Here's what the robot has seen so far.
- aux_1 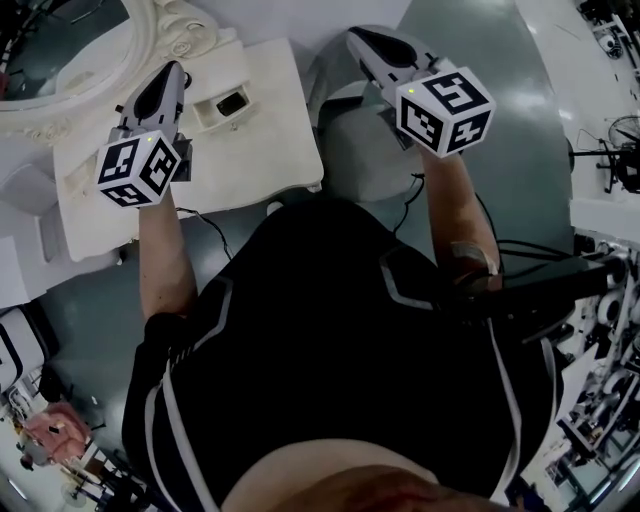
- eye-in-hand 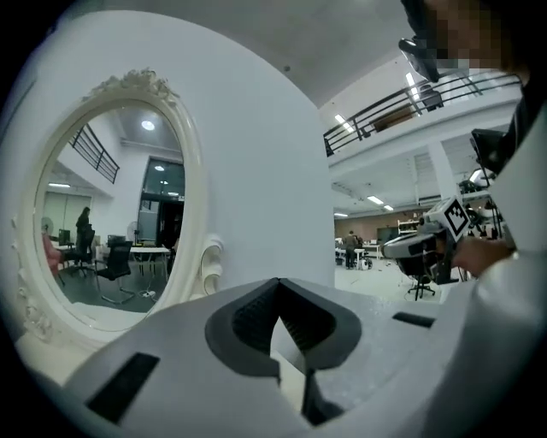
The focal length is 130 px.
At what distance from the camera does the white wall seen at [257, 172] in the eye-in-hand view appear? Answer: 39.3 cm
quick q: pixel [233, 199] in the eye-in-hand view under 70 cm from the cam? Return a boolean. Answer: true
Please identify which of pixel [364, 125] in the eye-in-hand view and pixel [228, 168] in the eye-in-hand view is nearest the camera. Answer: pixel [228, 168] in the eye-in-hand view
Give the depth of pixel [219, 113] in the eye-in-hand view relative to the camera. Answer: 33.3 cm
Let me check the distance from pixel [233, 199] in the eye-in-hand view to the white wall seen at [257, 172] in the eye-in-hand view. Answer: 12.2 cm
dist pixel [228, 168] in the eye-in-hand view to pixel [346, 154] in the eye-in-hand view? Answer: 275.9 cm
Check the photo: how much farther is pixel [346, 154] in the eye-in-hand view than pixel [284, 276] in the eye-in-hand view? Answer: 189.6 cm
